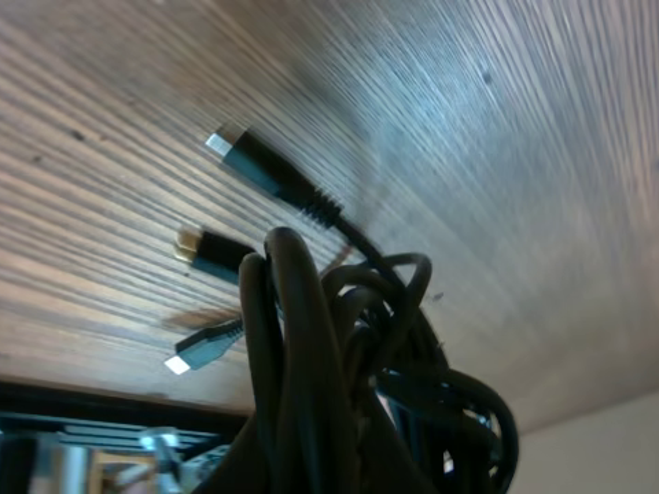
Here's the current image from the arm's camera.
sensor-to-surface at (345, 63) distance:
15 centimetres
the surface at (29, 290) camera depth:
21 centimetres
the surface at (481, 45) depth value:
15 centimetres
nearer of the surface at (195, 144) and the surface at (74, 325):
the surface at (195, 144)
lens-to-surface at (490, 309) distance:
33 centimetres
